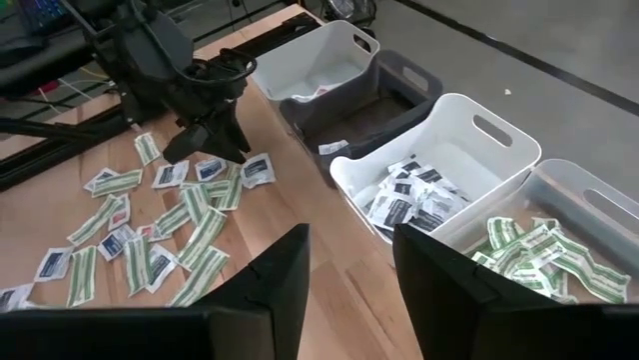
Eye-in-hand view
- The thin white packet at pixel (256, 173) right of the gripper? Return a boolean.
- False
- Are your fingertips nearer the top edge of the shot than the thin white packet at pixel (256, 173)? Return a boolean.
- False.
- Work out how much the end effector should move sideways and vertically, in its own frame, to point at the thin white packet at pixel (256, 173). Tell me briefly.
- Shift 11.7 centimetres to the left and 10.8 centimetres down.
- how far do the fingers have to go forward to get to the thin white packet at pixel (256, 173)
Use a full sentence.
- The approach-axis offset between the TCP and the thin white packet at pixel (256, 173) is 36.5 centimetres.
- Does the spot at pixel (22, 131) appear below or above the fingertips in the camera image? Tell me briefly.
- In the camera image, the spot at pixel (22, 131) is above the fingertips.
